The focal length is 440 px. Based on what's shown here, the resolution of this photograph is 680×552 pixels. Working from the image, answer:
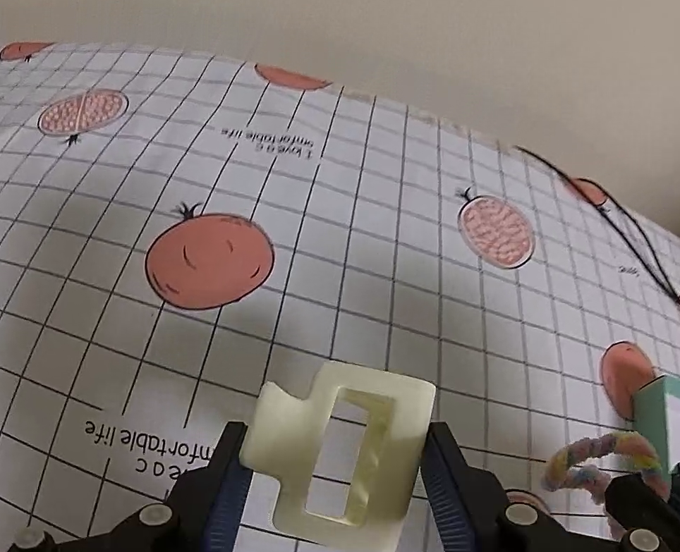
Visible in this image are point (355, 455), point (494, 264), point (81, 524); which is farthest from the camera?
point (494, 264)

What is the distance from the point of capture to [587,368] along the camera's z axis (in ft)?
0.814

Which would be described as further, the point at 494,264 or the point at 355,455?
the point at 494,264

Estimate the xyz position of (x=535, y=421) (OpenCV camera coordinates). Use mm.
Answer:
(111, 79, 217)

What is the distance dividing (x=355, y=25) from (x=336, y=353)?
0.990 feet

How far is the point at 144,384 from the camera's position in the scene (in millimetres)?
179

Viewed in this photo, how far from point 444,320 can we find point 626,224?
0.896 feet

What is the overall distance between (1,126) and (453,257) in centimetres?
35.5

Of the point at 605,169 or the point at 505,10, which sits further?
the point at 605,169

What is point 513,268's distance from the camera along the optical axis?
0.280 m

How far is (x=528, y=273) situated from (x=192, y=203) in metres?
0.224

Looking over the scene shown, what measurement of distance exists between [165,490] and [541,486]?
0.618ft

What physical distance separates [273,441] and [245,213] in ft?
0.555

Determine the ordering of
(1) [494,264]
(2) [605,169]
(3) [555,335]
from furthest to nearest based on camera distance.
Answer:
(2) [605,169] > (1) [494,264] > (3) [555,335]

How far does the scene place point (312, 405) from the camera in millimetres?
114

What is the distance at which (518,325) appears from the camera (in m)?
0.253

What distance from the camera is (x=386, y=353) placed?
0.219 metres

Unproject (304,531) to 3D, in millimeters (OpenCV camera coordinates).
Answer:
(-9, 65, 96)

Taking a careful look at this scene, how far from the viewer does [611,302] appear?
29.3 centimetres

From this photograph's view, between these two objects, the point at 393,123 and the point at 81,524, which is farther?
the point at 393,123

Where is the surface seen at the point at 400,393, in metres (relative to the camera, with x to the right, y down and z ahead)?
(0.017, 0.032, 0.115)

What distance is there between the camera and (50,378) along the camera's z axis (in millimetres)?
167

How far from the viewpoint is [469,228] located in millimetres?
290
